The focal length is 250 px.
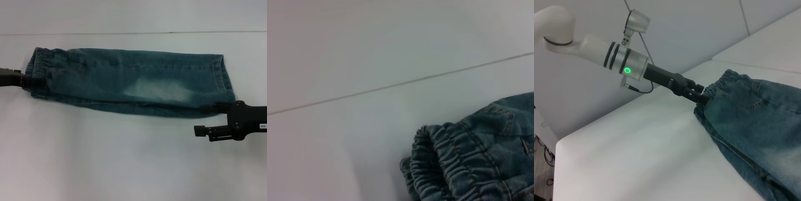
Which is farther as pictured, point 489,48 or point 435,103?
point 489,48

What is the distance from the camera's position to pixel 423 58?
1.289ft

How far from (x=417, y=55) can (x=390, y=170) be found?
19.8cm

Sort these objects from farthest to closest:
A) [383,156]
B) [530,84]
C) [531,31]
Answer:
1. [531,31]
2. [530,84]
3. [383,156]

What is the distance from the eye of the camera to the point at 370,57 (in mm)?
393

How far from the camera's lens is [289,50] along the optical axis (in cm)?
39.8

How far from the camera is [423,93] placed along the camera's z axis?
0.34 metres

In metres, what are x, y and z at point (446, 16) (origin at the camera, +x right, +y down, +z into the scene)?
(0.093, -0.161, 0.489)

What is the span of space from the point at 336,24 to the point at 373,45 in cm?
9.3

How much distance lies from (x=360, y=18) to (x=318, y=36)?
0.09m

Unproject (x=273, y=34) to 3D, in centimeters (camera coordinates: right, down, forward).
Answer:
(-20.6, -11.0, 42.6)

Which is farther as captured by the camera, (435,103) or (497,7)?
(497,7)

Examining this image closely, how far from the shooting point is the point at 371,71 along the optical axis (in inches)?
14.50

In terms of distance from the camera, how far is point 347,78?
0.36m

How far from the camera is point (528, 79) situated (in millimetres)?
363

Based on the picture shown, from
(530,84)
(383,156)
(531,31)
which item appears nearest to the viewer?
(383,156)

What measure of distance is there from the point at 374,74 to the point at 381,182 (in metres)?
0.16

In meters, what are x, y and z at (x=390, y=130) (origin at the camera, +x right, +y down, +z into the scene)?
(-0.008, 0.034, 0.300)

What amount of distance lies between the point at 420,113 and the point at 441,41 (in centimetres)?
16.6

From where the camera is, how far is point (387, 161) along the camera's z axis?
276mm

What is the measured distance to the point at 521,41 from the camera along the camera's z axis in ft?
1.43

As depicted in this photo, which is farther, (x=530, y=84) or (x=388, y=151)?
(x=530, y=84)
